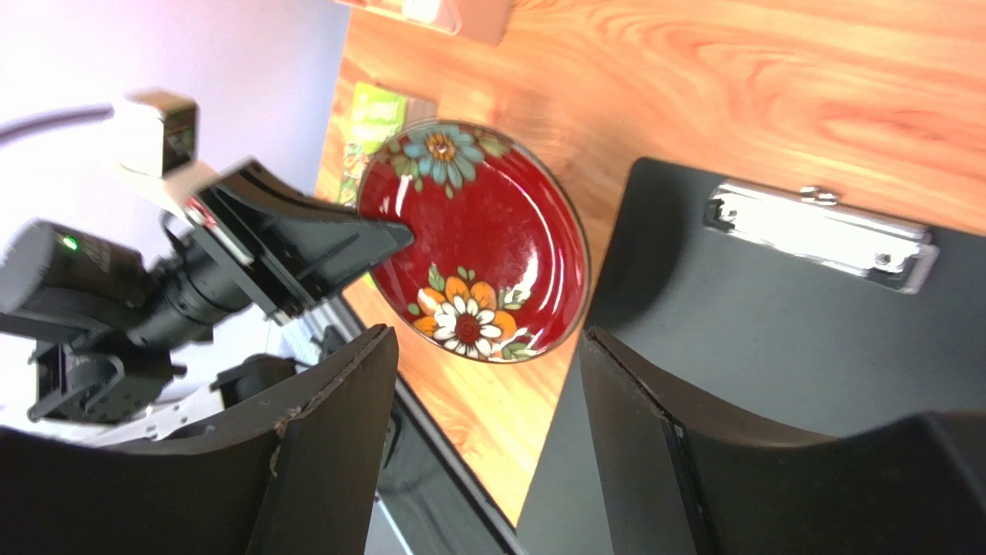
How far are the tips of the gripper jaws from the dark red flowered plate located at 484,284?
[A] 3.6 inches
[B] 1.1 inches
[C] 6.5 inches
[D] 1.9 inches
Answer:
[C] 6.5 inches
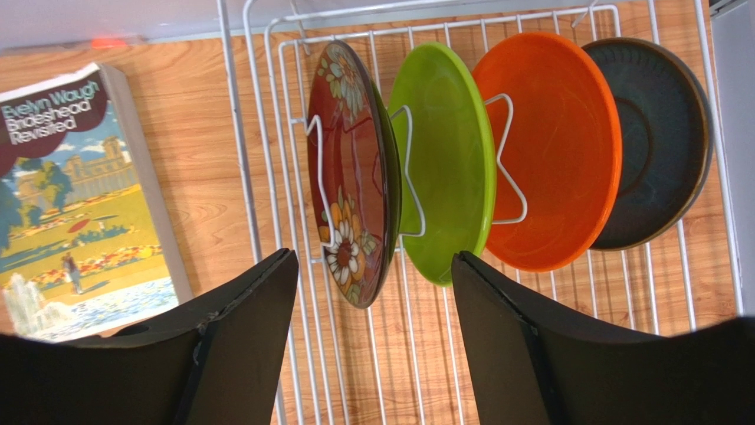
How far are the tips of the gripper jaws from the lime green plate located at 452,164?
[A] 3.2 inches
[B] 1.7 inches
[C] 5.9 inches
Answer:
[A] 3.2 inches
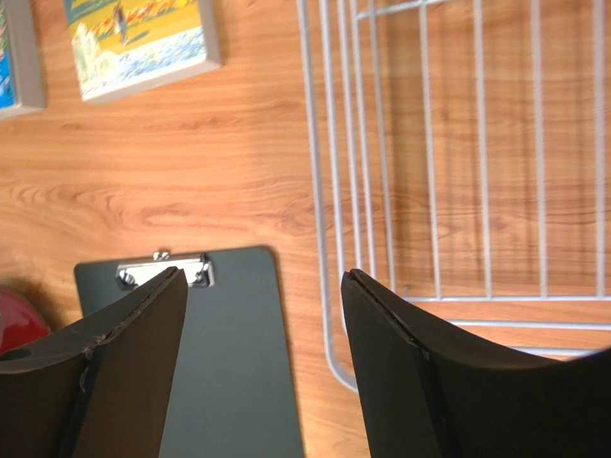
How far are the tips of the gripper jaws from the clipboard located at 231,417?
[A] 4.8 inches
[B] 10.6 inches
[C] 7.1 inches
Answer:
[B] 10.6 inches
